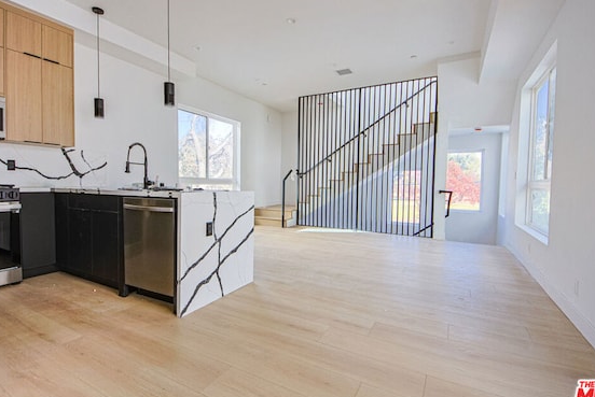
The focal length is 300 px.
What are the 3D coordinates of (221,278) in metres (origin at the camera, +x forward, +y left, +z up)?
(2.66, 0.69, -0.71)

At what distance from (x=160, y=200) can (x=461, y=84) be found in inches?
202

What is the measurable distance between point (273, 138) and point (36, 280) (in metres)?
6.23

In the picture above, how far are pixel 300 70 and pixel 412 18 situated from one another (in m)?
2.20

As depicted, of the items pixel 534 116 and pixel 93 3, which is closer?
pixel 93 3

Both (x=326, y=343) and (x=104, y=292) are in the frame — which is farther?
(x=104, y=292)

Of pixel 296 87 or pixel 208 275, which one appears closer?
pixel 208 275

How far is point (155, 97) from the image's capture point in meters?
4.68

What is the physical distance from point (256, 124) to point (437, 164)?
4.32m

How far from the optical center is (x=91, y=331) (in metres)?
1.99

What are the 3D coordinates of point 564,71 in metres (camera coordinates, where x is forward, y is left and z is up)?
(2.79, -2.42, 1.17)

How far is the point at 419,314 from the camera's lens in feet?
8.07

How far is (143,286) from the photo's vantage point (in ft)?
8.13

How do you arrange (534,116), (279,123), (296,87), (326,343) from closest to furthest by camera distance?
(326,343)
(534,116)
(296,87)
(279,123)

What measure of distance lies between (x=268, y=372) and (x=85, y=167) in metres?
3.58

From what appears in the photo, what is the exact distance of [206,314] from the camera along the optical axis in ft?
7.63

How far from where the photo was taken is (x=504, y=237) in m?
5.62

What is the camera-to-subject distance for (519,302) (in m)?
2.80

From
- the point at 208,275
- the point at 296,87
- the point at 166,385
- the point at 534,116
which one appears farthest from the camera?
the point at 296,87

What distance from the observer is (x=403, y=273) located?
3.51 metres

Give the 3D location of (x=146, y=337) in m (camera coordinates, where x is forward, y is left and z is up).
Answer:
(1.96, 1.02, -0.93)

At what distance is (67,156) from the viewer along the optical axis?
348 centimetres

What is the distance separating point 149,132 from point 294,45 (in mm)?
2688
